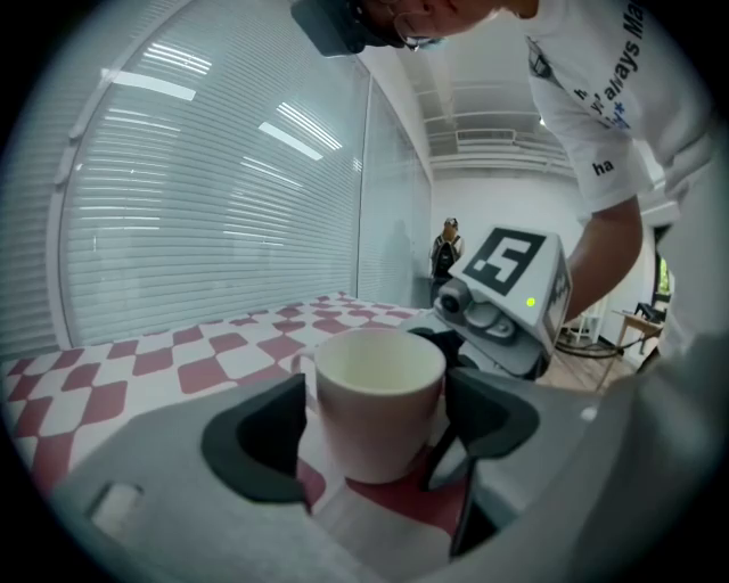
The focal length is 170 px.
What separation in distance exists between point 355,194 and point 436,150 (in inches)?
139.00

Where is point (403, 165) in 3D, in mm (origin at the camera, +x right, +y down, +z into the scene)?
(386, -1443, 1697)

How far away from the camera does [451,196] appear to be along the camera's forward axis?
10.541 feet

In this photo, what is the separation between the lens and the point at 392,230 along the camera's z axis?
1.558 meters

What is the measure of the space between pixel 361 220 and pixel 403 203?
0.968m

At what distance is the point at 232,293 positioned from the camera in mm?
461

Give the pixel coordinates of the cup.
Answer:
(378,400)

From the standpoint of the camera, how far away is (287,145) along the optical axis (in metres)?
0.528

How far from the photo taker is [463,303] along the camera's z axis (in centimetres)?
12.1

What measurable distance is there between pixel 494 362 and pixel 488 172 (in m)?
4.513

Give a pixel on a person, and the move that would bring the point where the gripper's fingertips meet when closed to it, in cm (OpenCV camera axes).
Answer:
[450, 245], offset (127.1, -78.4, 243.5)

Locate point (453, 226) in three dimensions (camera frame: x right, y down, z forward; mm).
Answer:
(1349, -1052, 2514)

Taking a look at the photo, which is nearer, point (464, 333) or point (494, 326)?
point (494, 326)

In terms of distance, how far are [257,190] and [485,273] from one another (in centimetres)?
68.3

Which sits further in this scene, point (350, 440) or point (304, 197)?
point (304, 197)

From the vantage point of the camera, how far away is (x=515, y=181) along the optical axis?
8.561 feet

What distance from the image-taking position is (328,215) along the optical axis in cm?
81.0

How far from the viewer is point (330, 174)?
774 millimetres

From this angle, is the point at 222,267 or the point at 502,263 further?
the point at 222,267
